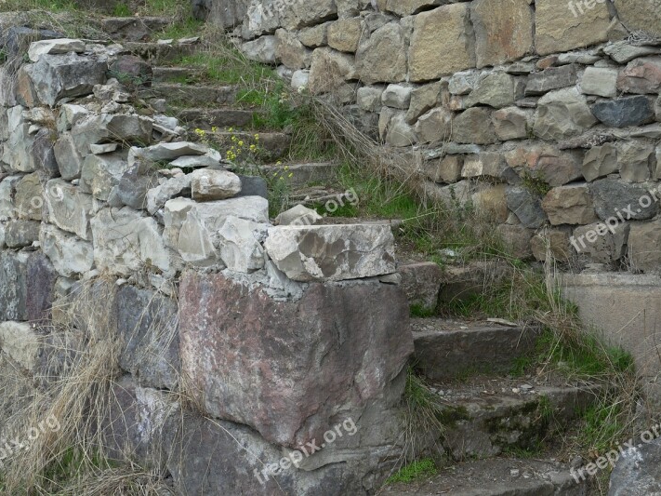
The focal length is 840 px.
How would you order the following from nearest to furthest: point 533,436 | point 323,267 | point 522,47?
point 323,267 → point 533,436 → point 522,47

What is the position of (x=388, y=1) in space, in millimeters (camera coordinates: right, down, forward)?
(339, -1449, 4945)

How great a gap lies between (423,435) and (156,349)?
1.17m

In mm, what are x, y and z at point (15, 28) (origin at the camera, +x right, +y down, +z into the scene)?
(-1735, -1208, 4630)

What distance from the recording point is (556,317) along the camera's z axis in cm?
383

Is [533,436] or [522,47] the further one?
[522,47]

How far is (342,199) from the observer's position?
4621 millimetres

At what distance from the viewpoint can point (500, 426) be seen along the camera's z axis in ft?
11.1

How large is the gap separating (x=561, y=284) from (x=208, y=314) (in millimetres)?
1757

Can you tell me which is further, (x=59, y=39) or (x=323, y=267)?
(x=59, y=39)

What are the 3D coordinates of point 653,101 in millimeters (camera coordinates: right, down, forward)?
(1384, -626, 3607)

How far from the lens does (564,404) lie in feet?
11.5

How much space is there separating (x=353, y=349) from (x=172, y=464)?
1.00m

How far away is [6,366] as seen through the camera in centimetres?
465

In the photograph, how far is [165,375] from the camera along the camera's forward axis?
3493mm

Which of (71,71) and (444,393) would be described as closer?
(444,393)

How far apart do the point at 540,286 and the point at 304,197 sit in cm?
135

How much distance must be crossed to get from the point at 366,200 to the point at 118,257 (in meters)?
1.49

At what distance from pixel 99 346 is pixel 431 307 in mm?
1538

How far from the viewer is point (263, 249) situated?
2965 mm

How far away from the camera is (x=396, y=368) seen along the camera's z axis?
306cm

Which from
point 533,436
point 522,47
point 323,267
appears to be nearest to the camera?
point 323,267

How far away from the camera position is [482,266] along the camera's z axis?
417 centimetres
